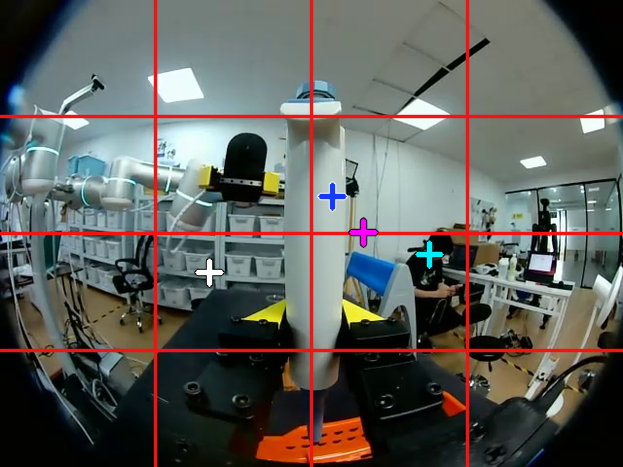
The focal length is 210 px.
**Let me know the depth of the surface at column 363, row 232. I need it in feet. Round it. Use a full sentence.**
Measured from the camera, the surface at column 363, row 232 is 9 feet away.

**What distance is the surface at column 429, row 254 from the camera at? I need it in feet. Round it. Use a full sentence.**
Relative to the camera, the surface at column 429, row 254 sits at a depth of 5 feet.

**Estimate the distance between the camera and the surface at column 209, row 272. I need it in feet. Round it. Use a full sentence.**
Seen from the camera, the surface at column 209, row 272 lies at a depth of 6 feet.

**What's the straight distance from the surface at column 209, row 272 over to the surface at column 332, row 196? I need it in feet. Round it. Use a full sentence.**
Taking depth into account, the surface at column 209, row 272 and the surface at column 332, row 196 are 7 feet apart.

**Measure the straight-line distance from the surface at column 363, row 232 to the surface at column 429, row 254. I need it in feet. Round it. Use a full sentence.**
The real-world distance between the surface at column 363, row 232 and the surface at column 429, row 254 is approximately 4 feet.

